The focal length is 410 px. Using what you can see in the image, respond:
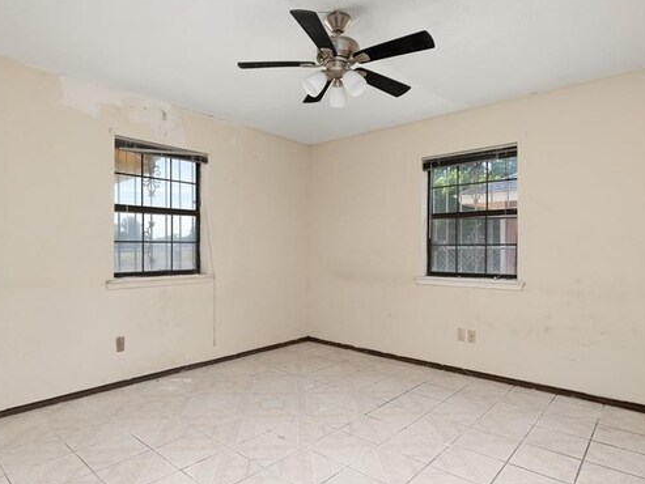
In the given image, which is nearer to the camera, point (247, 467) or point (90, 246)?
point (247, 467)

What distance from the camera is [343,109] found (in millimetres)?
3926

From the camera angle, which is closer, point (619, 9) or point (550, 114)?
point (619, 9)

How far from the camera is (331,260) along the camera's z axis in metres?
5.01

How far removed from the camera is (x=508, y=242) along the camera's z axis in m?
3.73

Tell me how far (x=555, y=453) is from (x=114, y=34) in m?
3.69

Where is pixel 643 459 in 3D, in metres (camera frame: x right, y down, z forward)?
(1.82, 1.24, 2.30)

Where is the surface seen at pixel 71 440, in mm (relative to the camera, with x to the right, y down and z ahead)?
(-1555, 1228, 2464)

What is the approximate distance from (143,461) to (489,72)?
11.4 feet

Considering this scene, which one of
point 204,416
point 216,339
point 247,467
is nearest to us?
point 247,467

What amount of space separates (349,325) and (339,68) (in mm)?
3118

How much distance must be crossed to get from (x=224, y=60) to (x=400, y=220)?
2.36 m

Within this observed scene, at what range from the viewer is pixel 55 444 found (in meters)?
2.41

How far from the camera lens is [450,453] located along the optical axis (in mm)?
2352

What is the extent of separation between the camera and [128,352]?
349cm

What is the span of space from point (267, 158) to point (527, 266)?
2.95 meters

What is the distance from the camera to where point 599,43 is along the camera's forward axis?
8.77 feet

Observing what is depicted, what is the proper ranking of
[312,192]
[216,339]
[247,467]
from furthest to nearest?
1. [312,192]
2. [216,339]
3. [247,467]

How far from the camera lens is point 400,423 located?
2763mm

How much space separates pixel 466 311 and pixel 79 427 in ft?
10.7

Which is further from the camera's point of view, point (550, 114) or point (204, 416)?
point (550, 114)

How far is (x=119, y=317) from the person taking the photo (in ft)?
11.3

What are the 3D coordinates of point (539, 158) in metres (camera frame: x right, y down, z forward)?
(1.84, -0.70, 3.48)
